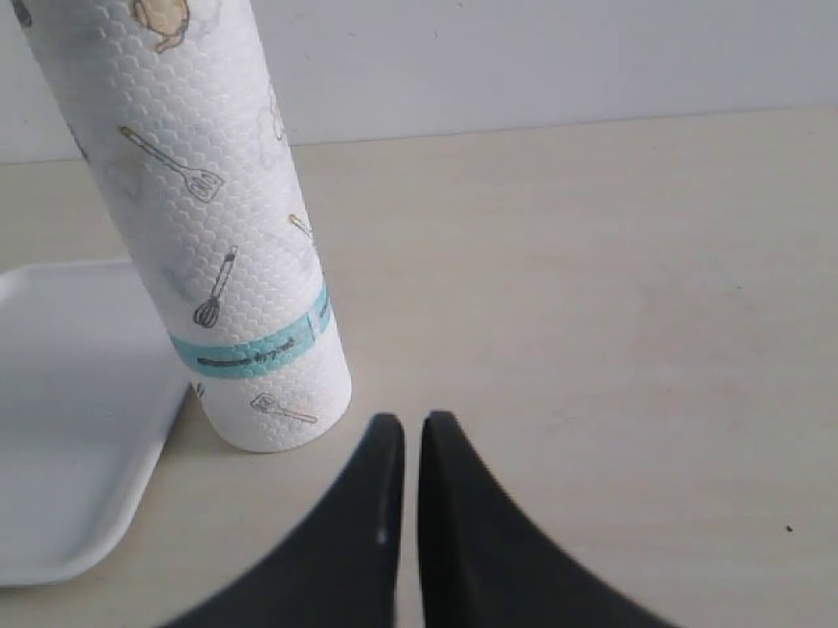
Relative to the end effector, the roll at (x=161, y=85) falls on the left.
Along the gripper's pointing direction, the roll lies ahead of the fingertips by 136 mm.
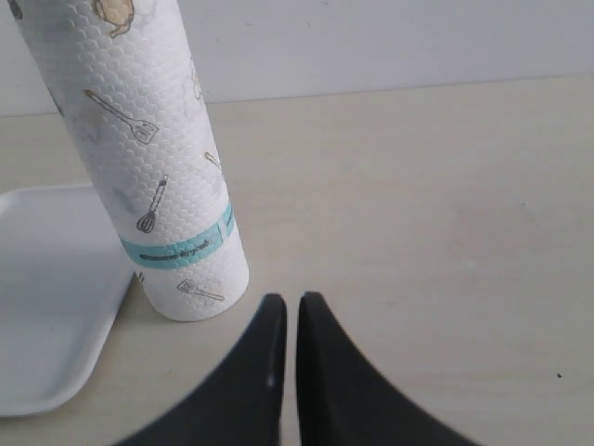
Relative to the end effector, the roll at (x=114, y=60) falls on the left.
Along the gripper's pointing direction, the roll lies ahead of the fingertips by 136 mm.
